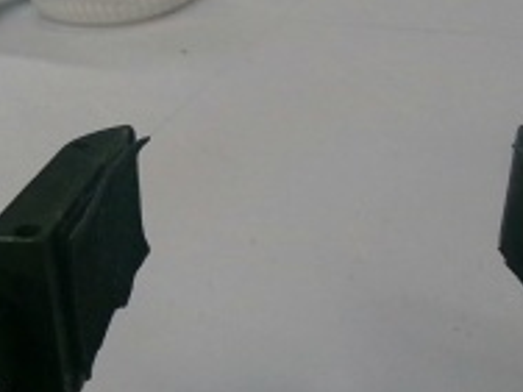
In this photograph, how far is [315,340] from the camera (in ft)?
0.564

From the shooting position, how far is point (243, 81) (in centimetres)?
29.6

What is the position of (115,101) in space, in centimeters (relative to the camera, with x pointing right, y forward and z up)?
(-7.2, 29.8, 4.7)

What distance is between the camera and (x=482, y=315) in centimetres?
17.1

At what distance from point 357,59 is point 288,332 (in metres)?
0.168

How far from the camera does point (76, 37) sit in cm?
36.9

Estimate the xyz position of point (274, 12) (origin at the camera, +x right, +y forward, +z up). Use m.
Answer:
(0.008, 0.362, 0.112)

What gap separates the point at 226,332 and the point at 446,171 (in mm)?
102

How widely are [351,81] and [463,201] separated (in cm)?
9.7

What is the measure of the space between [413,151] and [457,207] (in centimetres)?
3.5

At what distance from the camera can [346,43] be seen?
315mm

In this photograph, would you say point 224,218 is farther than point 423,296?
Yes

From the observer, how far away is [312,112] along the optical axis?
0.265 metres

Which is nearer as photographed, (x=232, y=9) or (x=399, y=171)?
(x=399, y=171)

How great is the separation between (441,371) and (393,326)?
18 mm

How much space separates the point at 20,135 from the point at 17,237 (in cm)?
23.3

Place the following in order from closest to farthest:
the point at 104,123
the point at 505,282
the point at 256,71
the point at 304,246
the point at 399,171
the point at 505,282 → the point at 304,246 → the point at 399,171 → the point at 104,123 → the point at 256,71

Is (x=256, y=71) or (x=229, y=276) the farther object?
(x=256, y=71)

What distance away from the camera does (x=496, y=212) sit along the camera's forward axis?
0.202m

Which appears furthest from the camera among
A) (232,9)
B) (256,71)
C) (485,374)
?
(232,9)

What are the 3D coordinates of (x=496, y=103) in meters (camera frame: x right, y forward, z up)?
(0.099, 0.251, 0.039)

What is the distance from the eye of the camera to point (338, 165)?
0.763ft

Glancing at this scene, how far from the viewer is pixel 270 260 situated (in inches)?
7.82
